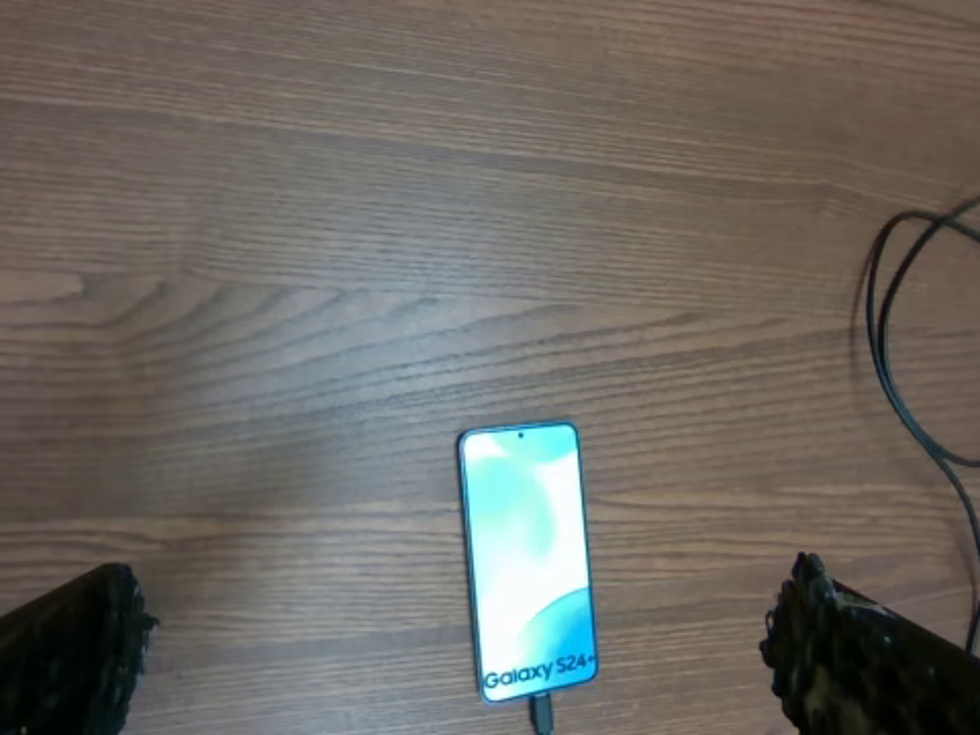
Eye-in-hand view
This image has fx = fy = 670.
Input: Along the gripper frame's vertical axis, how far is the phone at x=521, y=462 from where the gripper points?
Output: Move the gripper 0.152 meters down.
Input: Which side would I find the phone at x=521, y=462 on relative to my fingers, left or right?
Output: Right, as far as I can tell.
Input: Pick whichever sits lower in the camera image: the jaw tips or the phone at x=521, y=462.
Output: The jaw tips are lower in the camera image.
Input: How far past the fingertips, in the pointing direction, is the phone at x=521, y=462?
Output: Roughly 0.260 meters.
